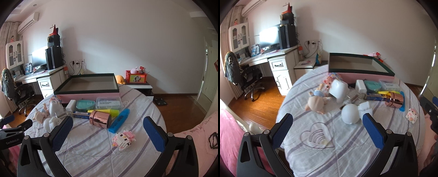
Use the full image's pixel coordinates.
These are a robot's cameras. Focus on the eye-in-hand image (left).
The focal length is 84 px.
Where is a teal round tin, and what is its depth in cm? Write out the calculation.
Position in the image: (85, 104)
Edges: (75, 105), (95, 105)
Apparent size = 95 - 75 = 20 px
Real size ~ 6.9 cm
Distance = focal length * real size / apparent size = 84 * 6.9 / 20 = 29.0 cm
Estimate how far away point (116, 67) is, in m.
1.422
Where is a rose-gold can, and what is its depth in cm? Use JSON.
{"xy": [100, 120], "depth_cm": 21.3}
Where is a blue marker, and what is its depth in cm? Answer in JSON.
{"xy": [119, 122], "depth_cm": 22.8}
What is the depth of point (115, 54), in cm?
132.0
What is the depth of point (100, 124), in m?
0.216
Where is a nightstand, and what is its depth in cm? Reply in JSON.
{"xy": [140, 85], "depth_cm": 124.7}
